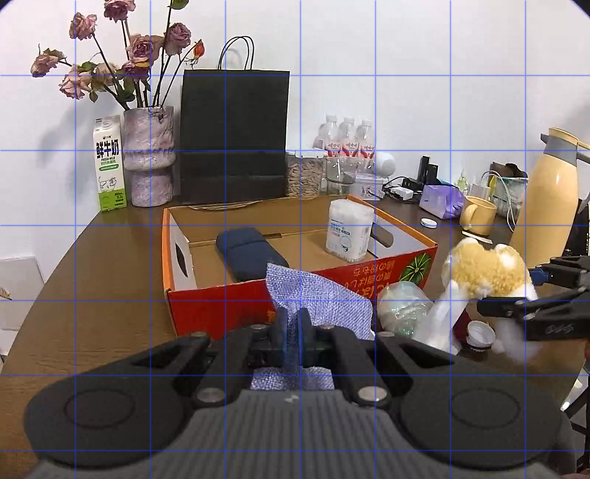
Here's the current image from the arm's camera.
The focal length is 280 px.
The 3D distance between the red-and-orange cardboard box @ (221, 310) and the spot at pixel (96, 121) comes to 623 mm.
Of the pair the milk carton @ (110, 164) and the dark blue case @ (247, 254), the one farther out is the milk carton.
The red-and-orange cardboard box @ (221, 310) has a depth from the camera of 236 mm.
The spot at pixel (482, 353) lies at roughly 252 mm from the camera.
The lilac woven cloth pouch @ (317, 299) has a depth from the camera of 169 mm.
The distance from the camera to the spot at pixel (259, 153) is 642 mm.
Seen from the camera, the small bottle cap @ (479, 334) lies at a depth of 251 mm.
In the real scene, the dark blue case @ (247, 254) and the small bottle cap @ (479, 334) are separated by 313 mm, point to point.
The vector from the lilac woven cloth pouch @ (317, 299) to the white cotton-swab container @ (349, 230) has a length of 258 mm.
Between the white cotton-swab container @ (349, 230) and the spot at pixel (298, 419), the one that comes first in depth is the spot at pixel (298, 419).
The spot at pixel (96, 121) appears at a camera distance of 503 mm.
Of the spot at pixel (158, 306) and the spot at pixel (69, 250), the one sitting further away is the spot at pixel (69, 250).
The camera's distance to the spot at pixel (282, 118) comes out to 617 mm.
